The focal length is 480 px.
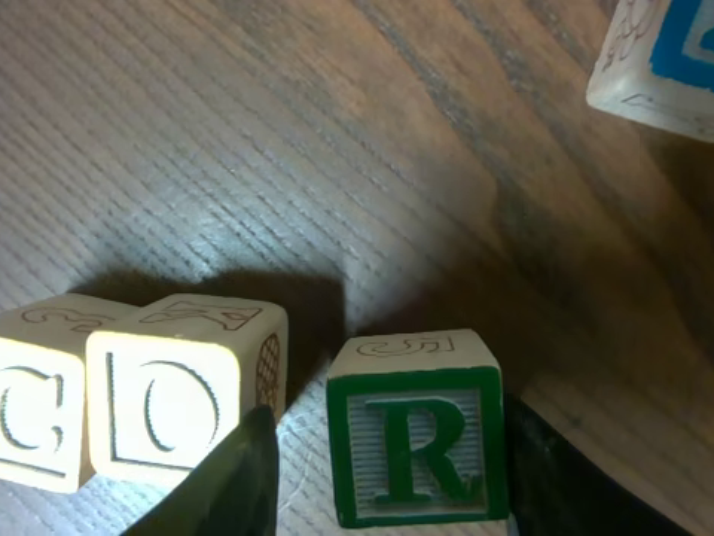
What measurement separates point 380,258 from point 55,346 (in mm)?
67

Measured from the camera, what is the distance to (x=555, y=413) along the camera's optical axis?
10.9 cm

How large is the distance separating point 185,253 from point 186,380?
38 mm

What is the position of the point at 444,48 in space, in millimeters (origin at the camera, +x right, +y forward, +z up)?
(18, 100, 46)

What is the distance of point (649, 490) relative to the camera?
4.29 inches

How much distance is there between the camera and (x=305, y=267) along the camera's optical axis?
0.369ft

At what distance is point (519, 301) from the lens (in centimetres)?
10.6

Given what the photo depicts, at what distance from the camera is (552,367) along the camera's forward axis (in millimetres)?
108

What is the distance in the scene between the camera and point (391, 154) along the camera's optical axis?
0.105 m

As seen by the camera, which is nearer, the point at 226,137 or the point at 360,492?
the point at 360,492

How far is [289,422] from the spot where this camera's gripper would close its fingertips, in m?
0.032

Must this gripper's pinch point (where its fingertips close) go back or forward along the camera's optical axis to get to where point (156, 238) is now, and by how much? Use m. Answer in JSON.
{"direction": "forward", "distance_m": 0.022}

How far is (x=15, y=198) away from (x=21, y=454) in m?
0.062

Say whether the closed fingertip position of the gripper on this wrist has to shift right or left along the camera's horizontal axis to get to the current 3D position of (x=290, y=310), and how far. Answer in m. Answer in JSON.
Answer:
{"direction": "left", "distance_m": 0.018}

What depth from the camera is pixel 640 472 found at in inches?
4.27

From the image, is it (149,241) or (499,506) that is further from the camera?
(149,241)

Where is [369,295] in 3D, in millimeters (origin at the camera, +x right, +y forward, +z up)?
(3, 111, -6)

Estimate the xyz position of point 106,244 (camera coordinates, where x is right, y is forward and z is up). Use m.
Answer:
(-0.061, 0.119, 0.006)

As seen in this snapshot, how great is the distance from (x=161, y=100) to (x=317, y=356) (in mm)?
69

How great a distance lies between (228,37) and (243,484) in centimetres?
9.0

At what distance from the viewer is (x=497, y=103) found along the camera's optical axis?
0.328 feet

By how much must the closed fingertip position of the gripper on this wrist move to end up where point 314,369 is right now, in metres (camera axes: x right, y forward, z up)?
(-0.013, 0.021, 0.010)

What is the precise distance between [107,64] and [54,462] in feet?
0.283

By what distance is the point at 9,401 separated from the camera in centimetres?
9.5

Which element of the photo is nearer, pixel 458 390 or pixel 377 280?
pixel 458 390
